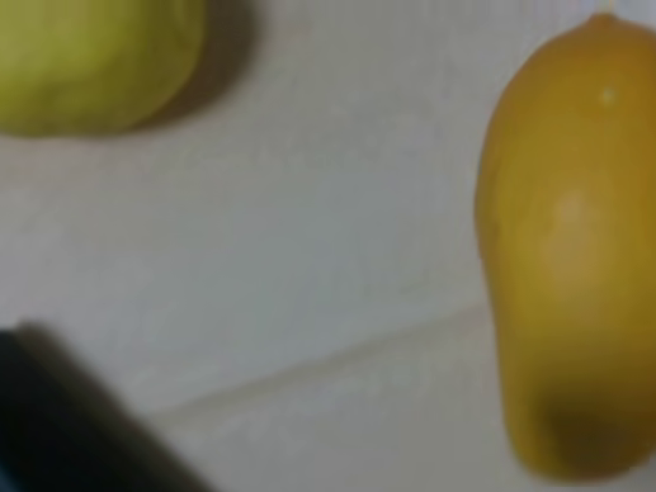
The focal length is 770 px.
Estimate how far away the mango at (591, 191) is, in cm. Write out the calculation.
Actual size ≈ 12.5 cm
Edge pixels: (572, 30), (625, 471)
Apparent size = √((625 − 572)² + (471 − 30)²) = 444 px
Depth = focal length × actual size ÷ apparent size = 770 × 12.5 ÷ 444 = 21.7 cm
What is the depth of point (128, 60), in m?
0.212
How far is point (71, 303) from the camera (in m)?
0.257
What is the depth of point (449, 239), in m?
0.247
